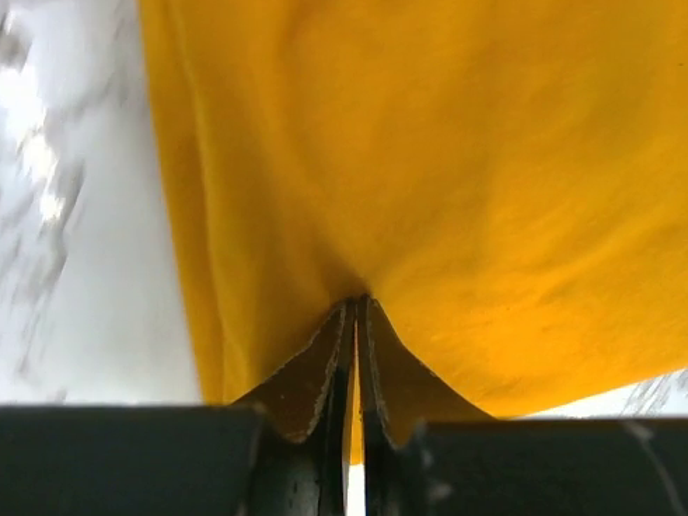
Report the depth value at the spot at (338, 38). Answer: 0.119m
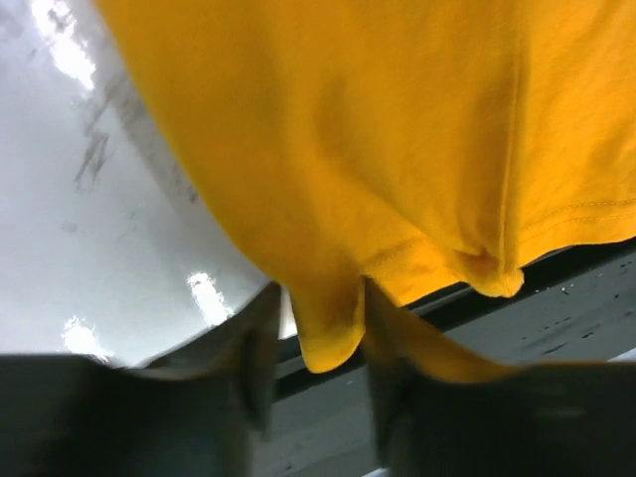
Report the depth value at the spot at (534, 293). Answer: 0.212m
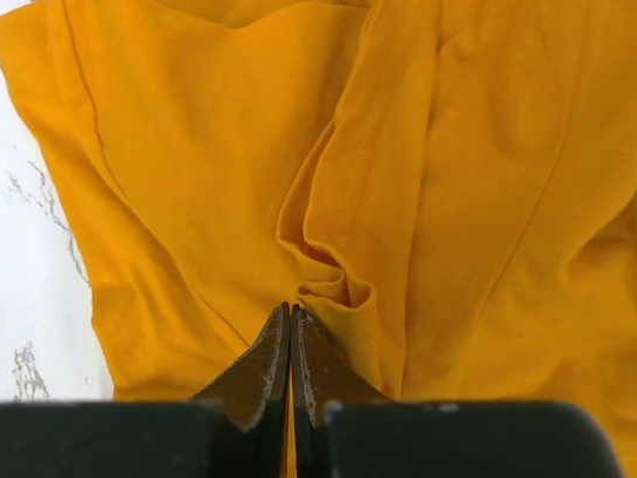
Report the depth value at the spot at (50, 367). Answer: 0.211m
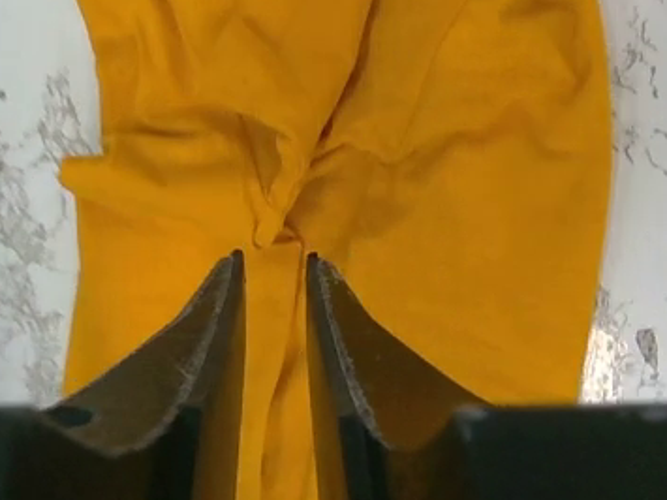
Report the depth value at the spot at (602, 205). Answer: 0.286m
